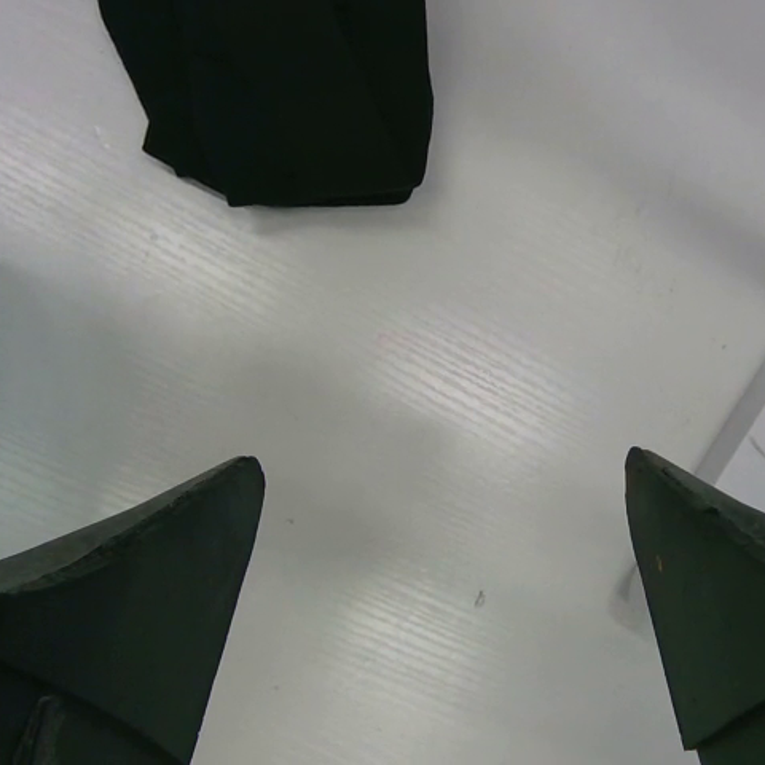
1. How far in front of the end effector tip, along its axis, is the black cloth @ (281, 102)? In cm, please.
14.3 centimetres
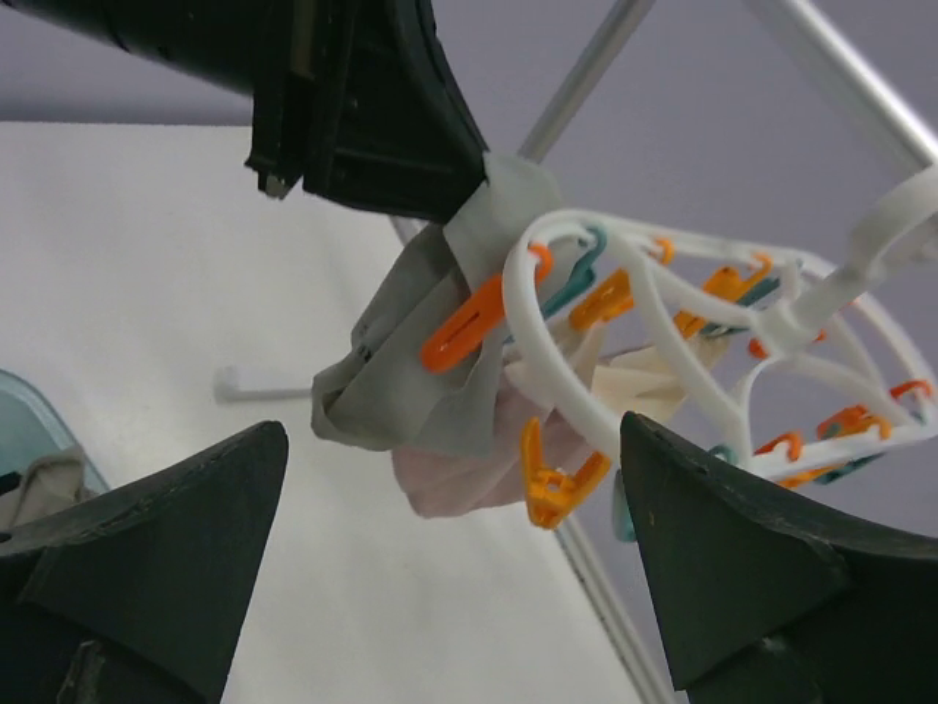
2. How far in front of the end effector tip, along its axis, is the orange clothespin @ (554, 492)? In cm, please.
2.2 centimetres
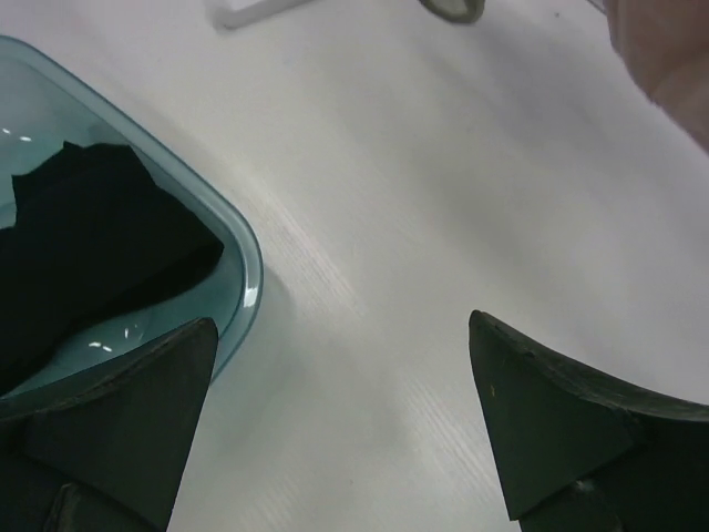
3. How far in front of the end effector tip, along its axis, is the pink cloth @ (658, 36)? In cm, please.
16.9 centimetres
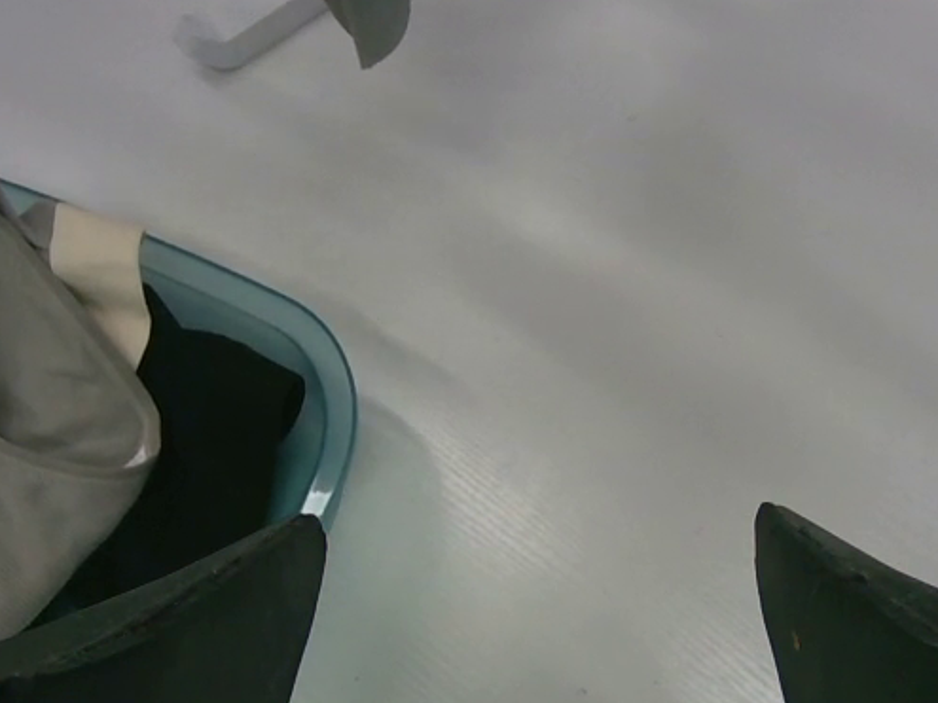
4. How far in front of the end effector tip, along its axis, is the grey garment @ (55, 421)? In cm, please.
12.5 centimetres
